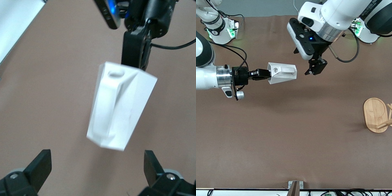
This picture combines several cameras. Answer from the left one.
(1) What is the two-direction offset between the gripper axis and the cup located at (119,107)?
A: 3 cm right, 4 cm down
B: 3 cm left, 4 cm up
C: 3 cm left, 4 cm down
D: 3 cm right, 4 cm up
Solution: D
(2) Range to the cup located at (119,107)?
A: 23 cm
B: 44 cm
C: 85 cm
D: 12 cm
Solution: A
